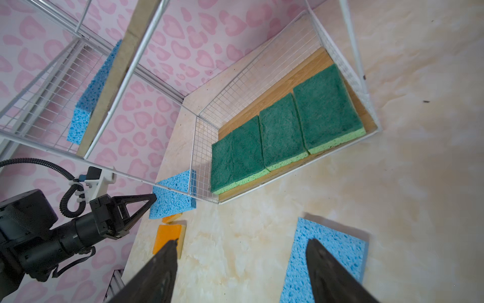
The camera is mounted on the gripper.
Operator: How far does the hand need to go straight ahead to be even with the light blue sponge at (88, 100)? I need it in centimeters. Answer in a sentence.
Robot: Looking down the gripper's axis, the fingertips are behind the light blue sponge at (88, 100) by 11.4 centimeters.
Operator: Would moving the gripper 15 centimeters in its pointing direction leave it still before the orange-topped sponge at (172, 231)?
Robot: yes
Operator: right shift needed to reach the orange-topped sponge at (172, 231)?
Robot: no
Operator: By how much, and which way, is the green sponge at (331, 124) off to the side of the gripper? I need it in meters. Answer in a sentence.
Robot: The arm's lateral step to align the jaws with the green sponge at (331, 124) is 0.122 meters right.
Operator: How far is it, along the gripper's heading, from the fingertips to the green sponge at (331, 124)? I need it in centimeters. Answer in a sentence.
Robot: Ignoring sideways offset, the green sponge at (331, 124) is ahead of the fingertips along the approach axis by 15.1 centimeters.
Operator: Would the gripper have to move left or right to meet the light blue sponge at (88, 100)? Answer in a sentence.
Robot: The lateral correction needed for the light blue sponge at (88, 100) is to the left.
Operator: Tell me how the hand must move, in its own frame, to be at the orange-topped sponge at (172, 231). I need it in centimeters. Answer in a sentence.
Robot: In the end effector's own frame, reaching the orange-topped sponge at (172, 231) takes a move of 16.9 centimeters left, 27.3 centimeters down and 23.8 centimeters forward.
